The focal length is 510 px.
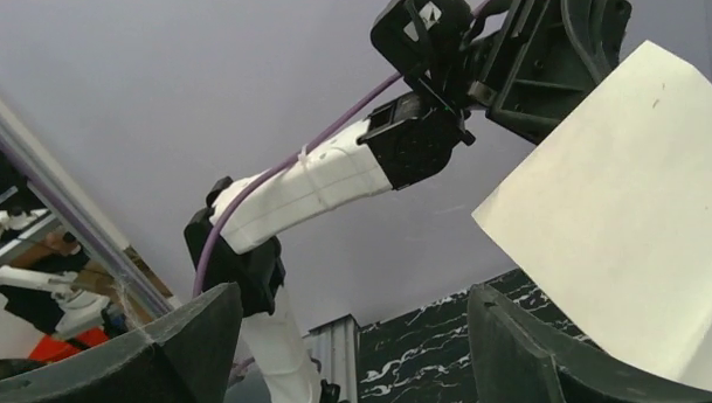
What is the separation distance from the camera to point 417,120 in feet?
1.34

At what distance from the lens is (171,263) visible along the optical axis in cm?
93.9

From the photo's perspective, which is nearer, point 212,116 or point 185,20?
point 185,20

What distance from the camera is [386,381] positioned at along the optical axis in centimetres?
82.9

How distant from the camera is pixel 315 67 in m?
0.79

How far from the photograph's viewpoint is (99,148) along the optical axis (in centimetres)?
83.5

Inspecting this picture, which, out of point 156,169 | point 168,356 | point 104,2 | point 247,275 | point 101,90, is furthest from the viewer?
point 156,169

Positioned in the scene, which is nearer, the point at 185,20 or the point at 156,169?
the point at 185,20

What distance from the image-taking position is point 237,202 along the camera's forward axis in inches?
19.38

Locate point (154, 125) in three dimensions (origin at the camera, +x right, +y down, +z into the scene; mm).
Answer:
(-316, -119, 820)

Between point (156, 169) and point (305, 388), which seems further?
point (156, 169)

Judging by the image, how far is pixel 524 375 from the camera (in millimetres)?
90

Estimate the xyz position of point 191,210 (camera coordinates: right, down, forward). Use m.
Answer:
(-0.284, 0.017, 0.891)

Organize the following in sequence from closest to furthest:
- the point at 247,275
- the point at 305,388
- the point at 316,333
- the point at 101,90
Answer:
the point at 247,275, the point at 305,388, the point at 101,90, the point at 316,333

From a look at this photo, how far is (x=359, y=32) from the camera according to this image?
76.5cm

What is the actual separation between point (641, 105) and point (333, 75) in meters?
0.60

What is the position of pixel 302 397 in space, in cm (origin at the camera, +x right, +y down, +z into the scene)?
(-6.9, 25.3, 64.1)

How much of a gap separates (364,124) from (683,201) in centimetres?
28.7

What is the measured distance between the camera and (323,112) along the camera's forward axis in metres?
0.82

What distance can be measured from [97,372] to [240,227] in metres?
0.44

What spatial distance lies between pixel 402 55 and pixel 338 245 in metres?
0.57

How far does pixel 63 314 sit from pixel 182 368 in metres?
1.79

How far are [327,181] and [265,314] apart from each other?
0.20 metres
